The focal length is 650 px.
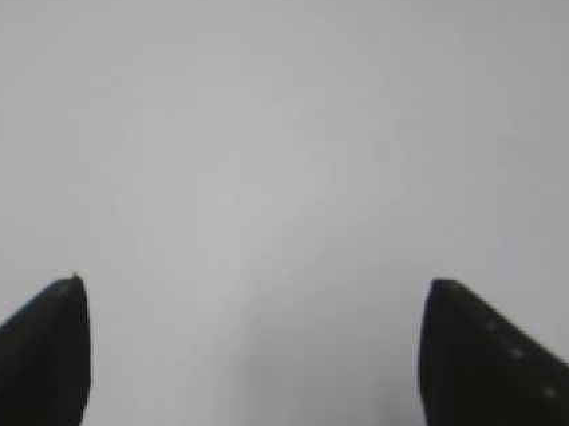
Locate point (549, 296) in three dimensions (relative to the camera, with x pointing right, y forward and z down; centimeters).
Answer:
(14.9, 38.9, 4.6)

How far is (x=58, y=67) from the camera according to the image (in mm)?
430

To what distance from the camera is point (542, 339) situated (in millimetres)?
386

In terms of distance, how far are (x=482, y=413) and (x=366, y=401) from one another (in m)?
0.30

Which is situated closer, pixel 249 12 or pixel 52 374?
pixel 52 374

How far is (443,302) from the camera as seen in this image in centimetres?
11.1

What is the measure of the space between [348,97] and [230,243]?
119mm

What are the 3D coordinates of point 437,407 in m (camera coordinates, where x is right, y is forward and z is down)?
(0.025, 0.116, 0.032)

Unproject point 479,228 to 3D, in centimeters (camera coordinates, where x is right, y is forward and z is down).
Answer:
(11.4, 39.8, 0.8)

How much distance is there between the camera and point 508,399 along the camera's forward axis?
0.09 m

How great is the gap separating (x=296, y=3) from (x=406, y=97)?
3.80 inches

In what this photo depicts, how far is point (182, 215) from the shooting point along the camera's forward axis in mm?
408

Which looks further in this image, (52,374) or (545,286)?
(545,286)

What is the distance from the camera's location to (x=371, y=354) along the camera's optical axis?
388 mm

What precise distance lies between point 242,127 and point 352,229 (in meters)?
0.09

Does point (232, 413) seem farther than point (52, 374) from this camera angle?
Yes

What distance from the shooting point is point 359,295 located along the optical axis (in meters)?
0.39

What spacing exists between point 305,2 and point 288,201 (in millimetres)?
136

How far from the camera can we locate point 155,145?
41.7 centimetres

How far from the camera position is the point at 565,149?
0.40 metres

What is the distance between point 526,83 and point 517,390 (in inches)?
14.20
